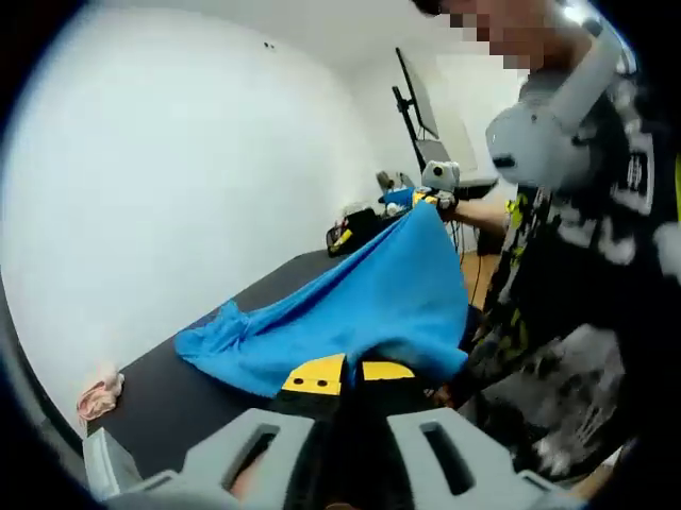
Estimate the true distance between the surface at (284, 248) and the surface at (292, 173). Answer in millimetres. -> About 431mm.
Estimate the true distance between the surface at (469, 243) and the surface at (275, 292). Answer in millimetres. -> About 2491mm.
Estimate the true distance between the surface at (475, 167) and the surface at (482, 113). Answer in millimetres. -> About 652mm.
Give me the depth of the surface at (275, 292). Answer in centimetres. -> About 68.4cm.
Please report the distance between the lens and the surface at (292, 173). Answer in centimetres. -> About 117.5cm.
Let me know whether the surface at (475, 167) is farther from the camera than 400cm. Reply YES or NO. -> NO.
